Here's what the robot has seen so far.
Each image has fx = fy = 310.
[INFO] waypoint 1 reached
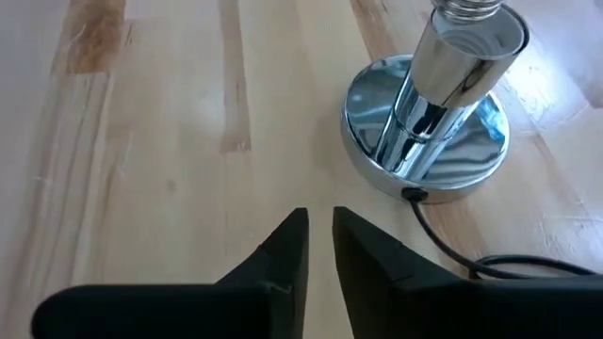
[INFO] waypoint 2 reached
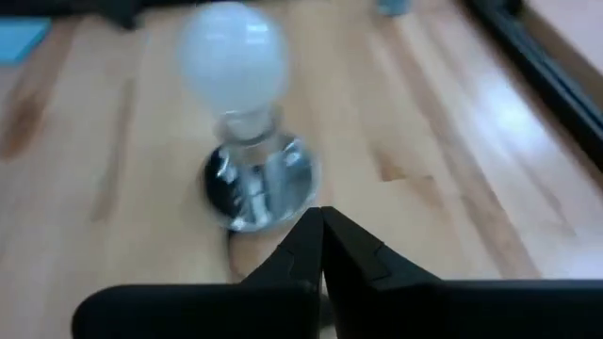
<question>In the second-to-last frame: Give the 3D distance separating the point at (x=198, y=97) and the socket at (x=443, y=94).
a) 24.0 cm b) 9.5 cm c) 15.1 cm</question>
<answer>c)</answer>
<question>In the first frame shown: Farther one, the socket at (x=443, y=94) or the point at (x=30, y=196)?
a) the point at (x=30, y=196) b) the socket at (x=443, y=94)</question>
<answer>a)</answer>
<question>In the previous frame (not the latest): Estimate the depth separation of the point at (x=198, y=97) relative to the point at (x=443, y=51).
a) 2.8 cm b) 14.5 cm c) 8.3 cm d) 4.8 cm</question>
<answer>c)</answer>
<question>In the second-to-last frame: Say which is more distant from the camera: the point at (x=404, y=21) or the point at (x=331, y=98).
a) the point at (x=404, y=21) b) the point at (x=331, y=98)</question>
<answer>a)</answer>
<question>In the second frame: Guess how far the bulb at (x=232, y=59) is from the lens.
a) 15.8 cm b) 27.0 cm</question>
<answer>a)</answer>
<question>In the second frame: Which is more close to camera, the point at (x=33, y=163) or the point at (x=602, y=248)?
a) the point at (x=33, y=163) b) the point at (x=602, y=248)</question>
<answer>b)</answer>
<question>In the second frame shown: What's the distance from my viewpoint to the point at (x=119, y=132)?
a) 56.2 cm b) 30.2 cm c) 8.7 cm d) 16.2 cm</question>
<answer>b)</answer>
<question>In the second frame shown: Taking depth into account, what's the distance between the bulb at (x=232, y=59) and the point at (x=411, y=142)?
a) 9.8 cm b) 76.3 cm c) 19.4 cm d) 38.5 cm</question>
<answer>c)</answer>
